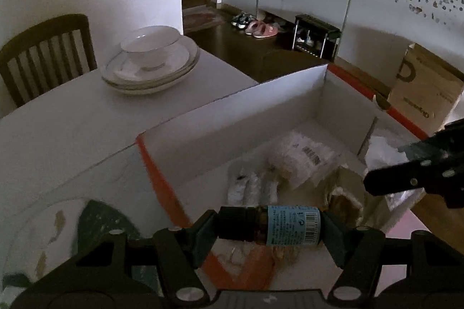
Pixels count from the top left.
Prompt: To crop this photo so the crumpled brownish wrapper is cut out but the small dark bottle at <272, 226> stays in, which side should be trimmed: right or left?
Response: right

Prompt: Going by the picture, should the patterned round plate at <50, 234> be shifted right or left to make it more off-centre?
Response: left

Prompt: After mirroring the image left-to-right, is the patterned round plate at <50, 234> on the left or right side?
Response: right

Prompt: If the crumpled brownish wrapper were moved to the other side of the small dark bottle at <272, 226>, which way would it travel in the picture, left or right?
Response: left

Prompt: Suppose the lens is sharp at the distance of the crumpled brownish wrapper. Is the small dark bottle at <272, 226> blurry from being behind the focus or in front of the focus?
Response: in front of the focus

